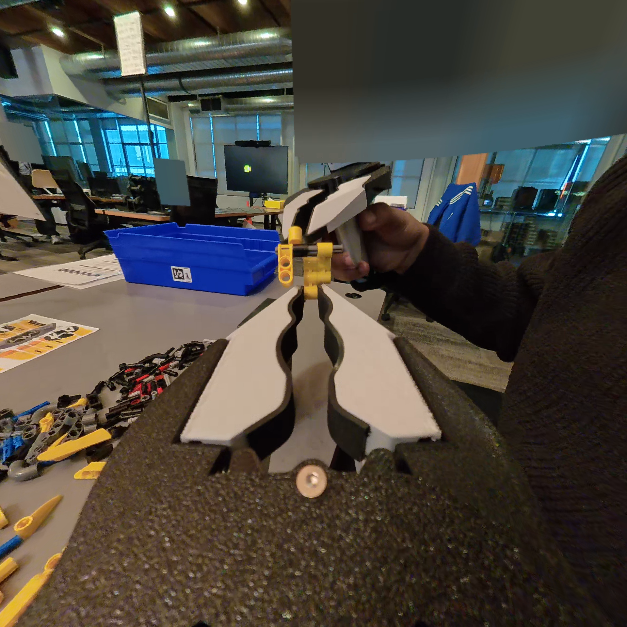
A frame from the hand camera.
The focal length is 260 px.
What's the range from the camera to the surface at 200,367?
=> 8.3 cm
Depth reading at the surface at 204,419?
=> 6.8 cm
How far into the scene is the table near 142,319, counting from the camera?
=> 40.0 cm
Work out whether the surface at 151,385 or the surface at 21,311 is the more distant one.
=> The surface at 21,311
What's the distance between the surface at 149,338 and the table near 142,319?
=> 6.8 cm
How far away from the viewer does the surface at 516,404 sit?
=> 21.1 cm
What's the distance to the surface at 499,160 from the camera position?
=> 489.4 cm
